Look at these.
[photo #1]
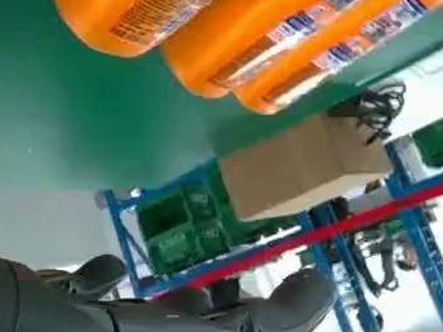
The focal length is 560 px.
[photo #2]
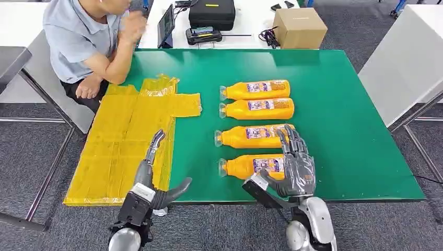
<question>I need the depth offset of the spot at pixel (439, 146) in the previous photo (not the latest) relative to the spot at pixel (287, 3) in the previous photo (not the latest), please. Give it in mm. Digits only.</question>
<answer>2052</answer>
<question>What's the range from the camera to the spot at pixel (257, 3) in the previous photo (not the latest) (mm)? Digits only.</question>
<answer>388</answer>
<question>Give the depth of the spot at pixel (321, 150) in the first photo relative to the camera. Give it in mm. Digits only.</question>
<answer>898</answer>
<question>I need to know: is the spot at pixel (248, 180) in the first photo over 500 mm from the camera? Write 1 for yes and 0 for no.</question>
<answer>1</answer>
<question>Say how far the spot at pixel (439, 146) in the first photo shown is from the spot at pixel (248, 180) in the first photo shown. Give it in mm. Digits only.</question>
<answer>1717</answer>
